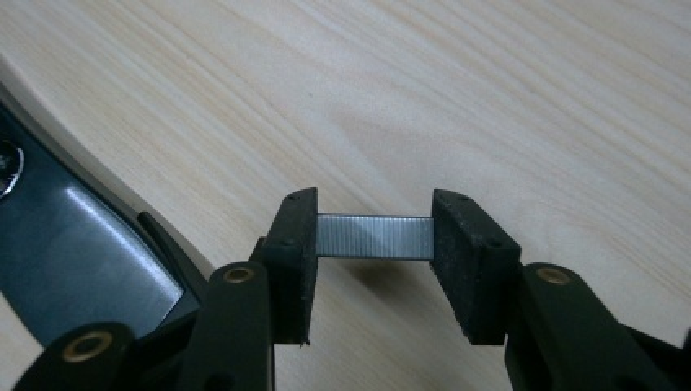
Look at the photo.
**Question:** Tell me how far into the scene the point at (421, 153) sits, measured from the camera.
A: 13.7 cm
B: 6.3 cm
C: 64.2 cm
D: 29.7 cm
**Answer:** A: 13.7 cm

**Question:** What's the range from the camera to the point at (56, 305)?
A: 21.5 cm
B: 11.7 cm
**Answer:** B: 11.7 cm

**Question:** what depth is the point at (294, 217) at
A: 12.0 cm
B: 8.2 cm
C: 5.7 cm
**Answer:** B: 8.2 cm

